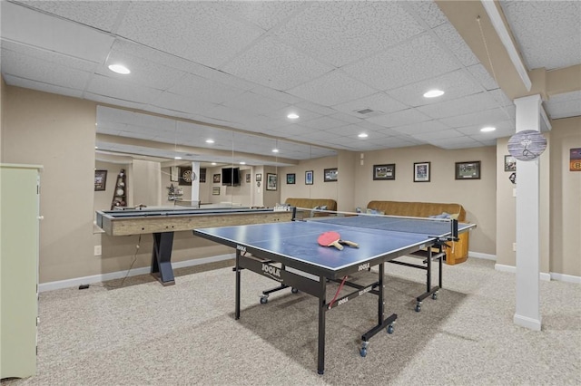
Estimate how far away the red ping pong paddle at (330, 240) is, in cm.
209.8
